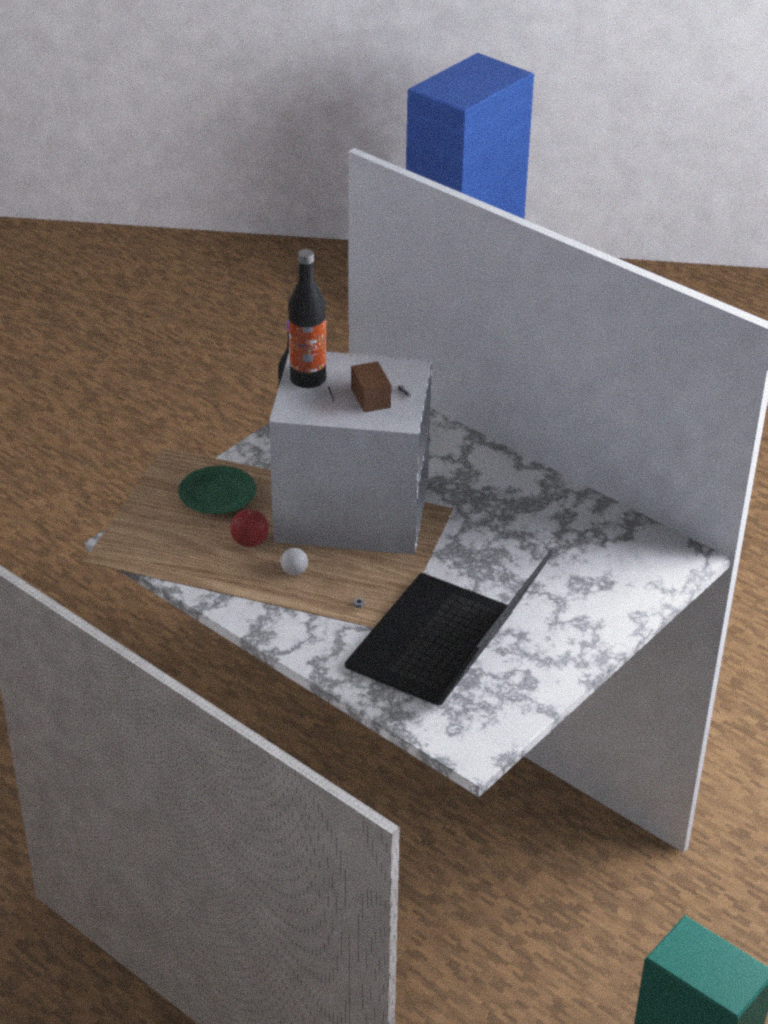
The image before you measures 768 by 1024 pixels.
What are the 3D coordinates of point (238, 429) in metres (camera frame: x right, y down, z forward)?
(-0.462, -0.262, 5.777)

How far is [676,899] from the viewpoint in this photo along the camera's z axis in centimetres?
434.0

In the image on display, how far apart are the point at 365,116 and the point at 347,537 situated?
2.904 meters

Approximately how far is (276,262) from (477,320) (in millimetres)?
2651

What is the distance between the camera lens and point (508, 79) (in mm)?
5556

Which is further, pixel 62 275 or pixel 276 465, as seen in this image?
pixel 62 275

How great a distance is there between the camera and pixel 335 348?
6138 millimetres

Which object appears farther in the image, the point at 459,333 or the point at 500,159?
the point at 500,159

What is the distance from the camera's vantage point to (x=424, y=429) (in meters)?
3.929

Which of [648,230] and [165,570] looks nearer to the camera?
[165,570]

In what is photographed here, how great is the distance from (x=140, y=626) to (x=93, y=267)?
1923 mm

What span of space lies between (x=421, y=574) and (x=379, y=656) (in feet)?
0.860

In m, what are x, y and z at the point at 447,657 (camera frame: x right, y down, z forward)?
(0.125, 0.287, 3.593)

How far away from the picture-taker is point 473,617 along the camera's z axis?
145.08 inches

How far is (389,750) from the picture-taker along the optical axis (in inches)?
185.26

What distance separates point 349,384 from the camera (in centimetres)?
378.6

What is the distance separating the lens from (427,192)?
393.3 centimetres
